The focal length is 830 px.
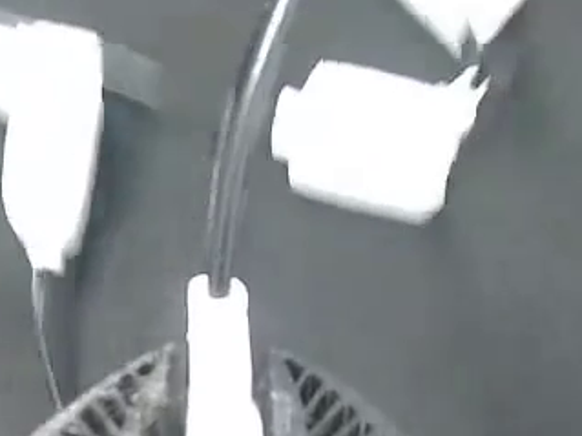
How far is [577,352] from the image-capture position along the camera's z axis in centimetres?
27.3

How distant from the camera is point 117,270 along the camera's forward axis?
25.4 centimetres

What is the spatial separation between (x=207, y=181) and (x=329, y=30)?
0.214 feet

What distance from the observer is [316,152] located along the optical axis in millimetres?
255

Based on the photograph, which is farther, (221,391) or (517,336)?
(517,336)

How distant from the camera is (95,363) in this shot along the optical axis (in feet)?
0.814

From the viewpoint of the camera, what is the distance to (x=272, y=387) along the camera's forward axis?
0.393 ft

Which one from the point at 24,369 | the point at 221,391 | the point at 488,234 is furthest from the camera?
the point at 488,234

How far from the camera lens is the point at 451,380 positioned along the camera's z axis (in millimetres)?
265

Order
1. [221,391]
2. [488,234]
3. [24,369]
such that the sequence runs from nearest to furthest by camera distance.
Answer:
[221,391] → [24,369] → [488,234]

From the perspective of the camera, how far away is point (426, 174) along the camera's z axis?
0.842ft

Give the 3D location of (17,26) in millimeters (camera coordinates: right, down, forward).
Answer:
(-85, -60, 261)

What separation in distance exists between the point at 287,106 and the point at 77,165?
2.64 inches

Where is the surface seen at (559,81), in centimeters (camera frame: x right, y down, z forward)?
(9.1, -4.6, 28.8)

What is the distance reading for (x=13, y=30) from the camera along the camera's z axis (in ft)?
0.844

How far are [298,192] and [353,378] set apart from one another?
2.44 inches

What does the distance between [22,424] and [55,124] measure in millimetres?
89

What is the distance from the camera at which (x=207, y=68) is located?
268 mm

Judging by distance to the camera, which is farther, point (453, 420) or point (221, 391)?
point (453, 420)

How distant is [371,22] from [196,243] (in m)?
0.094

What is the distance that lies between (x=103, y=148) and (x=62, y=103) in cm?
2.6

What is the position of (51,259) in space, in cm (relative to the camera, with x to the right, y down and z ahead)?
(-7.3, 1.3, 24.9)
